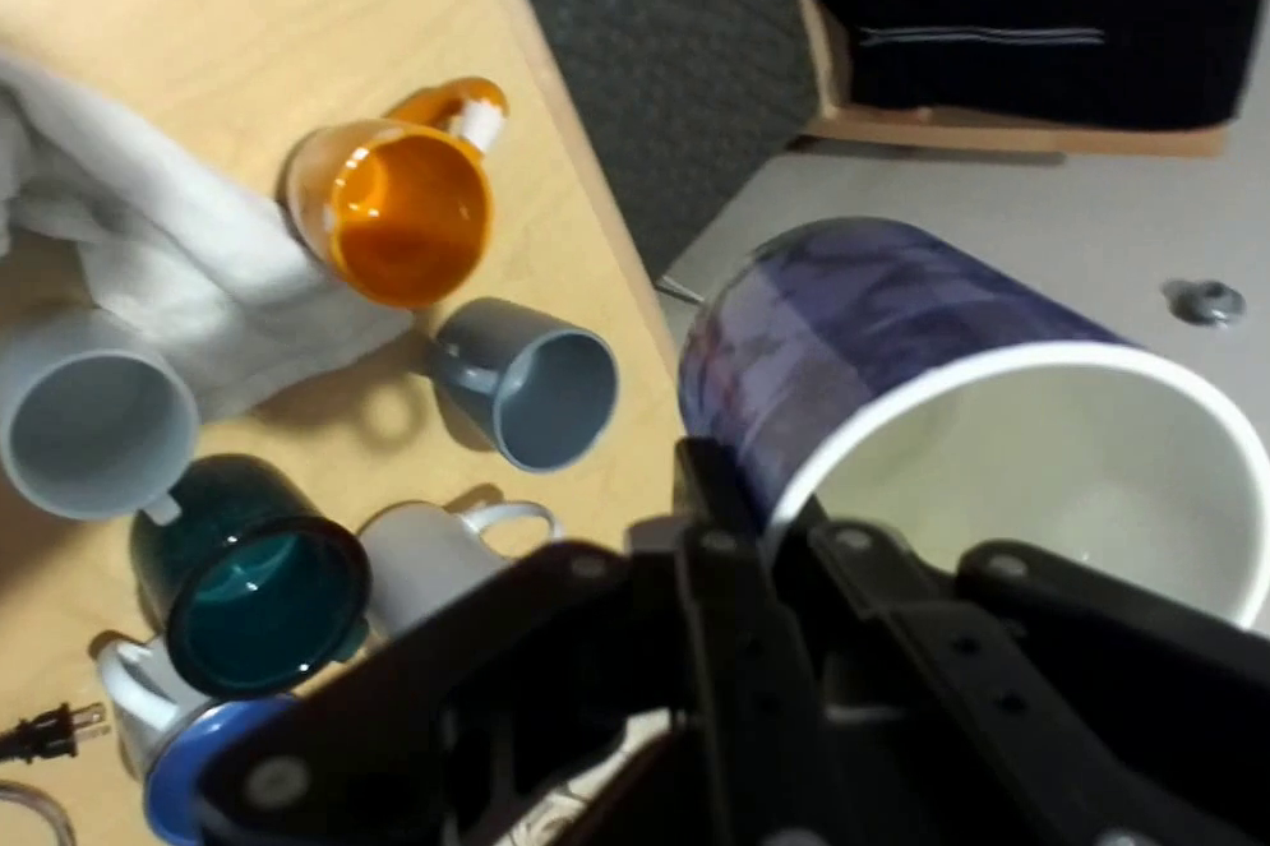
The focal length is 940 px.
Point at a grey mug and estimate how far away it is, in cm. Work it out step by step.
Location: (552, 396)
Edges: (430, 351), (608, 420)
Size in the image = √((608 − 430)² + (420 − 351)²) = 191 px
Real size ≈ 11.9 cm
Distance = focal length × real size ÷ size in the image = 940 × 11.9 ÷ 191 = 58.6 cm
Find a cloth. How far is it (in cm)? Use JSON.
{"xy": [156, 255], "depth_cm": 44.5}
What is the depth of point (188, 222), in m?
0.433
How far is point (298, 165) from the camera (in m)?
0.476
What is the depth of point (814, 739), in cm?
8.3
